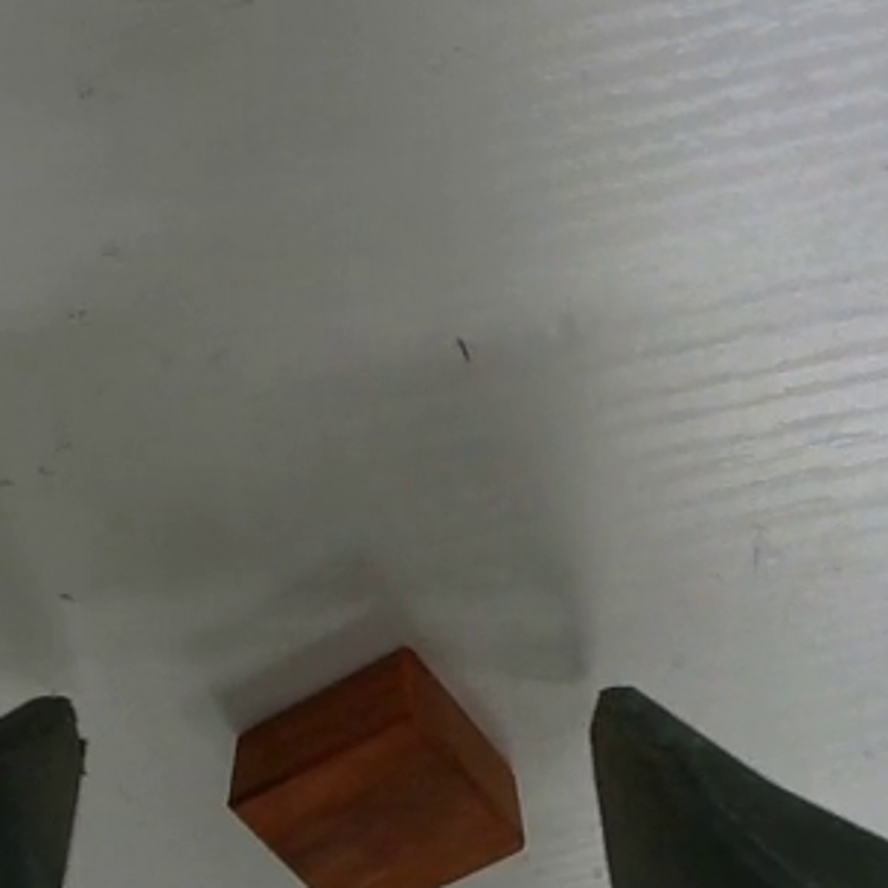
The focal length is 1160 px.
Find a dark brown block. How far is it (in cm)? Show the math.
Pixel: (374, 784)
Endpoints: (271, 849), (482, 737)
Size in pixels = sqrt((482 - 271)^2 + (849 - 737)^2) = 239 px
True size: about 3.2 cm
Distance = focal length * true size / size in pixels = 1160 * 3.2 / 239 = 15.5 cm
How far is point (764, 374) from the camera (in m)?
0.133
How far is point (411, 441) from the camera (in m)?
0.137
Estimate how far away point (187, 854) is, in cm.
17.4
